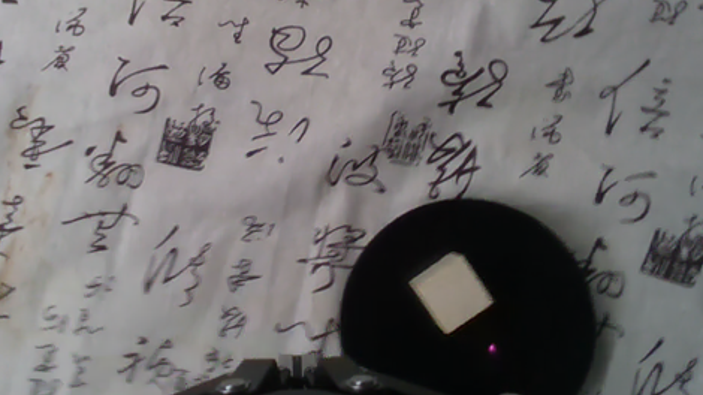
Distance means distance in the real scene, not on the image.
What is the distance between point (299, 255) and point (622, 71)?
22.6 centimetres

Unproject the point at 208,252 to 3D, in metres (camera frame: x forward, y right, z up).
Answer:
(0.413, -0.088, -0.034)

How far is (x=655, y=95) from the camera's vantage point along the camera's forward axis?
42.6cm

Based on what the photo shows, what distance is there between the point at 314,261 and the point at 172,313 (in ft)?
0.305

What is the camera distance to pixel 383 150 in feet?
1.361

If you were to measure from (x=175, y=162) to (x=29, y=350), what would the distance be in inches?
5.74

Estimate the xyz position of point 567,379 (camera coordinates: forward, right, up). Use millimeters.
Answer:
(407, 126, -106)

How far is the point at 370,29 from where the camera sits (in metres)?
0.414

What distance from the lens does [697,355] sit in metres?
0.424

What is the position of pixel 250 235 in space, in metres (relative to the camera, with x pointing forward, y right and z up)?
(0.414, -0.062, -0.024)

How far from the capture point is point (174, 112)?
1.354 feet

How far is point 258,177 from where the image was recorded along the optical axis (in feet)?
1.355

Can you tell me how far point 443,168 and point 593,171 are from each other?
8.9 centimetres

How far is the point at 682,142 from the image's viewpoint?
0.424 meters

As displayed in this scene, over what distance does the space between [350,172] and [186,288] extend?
124 mm

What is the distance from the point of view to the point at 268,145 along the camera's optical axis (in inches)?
16.26

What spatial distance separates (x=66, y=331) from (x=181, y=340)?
7.1 cm

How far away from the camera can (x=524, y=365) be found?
1.342 feet
